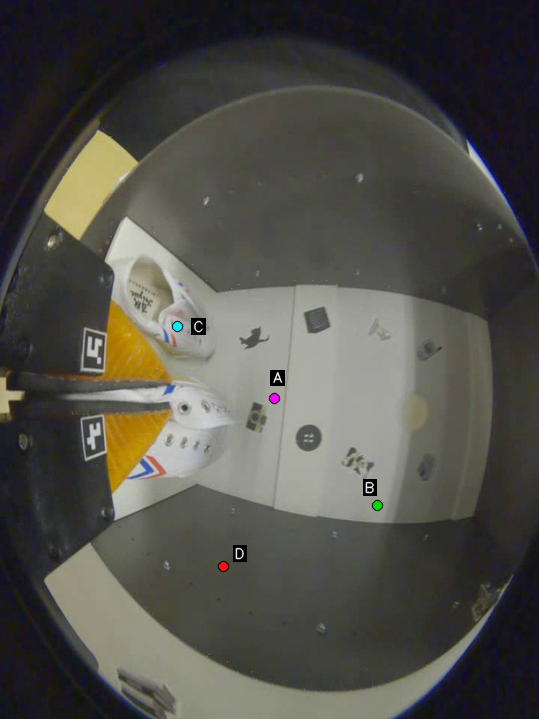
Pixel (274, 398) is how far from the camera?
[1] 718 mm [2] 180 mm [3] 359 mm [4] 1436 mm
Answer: [3]
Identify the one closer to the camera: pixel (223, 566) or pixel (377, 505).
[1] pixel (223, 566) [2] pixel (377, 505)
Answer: [1]
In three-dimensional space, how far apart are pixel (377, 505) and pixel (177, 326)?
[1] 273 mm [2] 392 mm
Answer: [2]
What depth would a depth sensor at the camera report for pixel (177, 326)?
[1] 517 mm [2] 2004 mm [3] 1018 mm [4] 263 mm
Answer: [4]
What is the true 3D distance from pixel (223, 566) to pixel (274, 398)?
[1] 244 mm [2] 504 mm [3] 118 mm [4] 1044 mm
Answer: [1]
